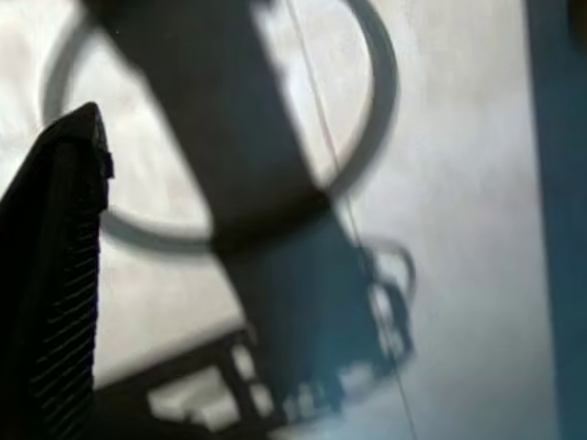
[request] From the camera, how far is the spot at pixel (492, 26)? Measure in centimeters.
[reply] around 63.8 centimeters
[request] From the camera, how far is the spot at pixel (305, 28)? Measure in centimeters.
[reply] around 59.2 centimeters
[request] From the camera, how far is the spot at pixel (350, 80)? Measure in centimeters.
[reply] around 62.5 centimeters
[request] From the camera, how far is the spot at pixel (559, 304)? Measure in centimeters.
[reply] around 84.1 centimeters
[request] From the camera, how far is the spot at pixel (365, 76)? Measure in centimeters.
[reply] around 62.6 centimeters
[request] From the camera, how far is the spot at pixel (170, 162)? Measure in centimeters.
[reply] around 64.9 centimeters
